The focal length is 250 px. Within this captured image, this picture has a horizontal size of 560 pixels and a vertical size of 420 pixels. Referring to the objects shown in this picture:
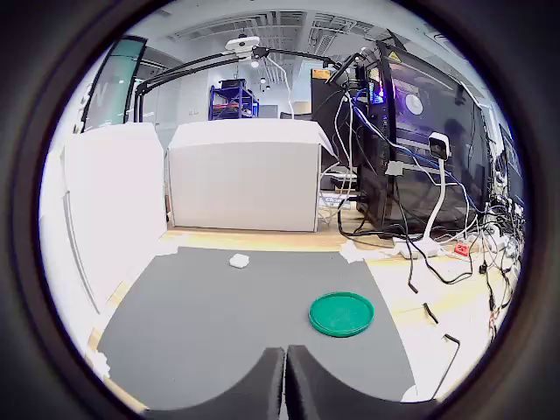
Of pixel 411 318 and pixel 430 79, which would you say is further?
pixel 430 79

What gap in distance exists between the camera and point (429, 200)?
485mm

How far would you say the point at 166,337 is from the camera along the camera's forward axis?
228mm

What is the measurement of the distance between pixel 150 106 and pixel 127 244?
13.673ft

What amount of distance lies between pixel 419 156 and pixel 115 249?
0.630 m

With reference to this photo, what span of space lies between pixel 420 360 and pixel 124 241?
0.492m

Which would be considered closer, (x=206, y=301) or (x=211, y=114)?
(x=206, y=301)

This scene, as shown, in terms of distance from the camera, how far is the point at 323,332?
0.843ft

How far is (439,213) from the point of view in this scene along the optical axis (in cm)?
50.1

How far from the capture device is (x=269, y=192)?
1.706 feet

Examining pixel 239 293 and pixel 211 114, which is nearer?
pixel 239 293

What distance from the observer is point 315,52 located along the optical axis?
11.268 feet

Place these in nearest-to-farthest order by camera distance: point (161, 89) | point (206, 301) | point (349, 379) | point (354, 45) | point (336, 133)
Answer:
point (349, 379)
point (206, 301)
point (336, 133)
point (354, 45)
point (161, 89)

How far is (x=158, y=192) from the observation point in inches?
19.21

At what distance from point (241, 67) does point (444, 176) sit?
5.791 meters

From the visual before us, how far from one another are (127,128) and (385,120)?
524 millimetres

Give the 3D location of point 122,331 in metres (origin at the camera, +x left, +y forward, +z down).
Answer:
(0.215, 0.207, 0.154)

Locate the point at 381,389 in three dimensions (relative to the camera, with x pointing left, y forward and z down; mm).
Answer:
(-101, 152, 176)

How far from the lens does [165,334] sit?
0.232 metres

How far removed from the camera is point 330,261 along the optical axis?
0.426 m

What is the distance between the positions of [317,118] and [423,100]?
1.016 ft

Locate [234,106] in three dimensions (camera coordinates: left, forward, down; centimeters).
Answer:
(95.8, 435.4, -218.8)

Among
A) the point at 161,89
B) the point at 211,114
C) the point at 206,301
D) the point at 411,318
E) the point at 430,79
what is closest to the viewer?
the point at 411,318
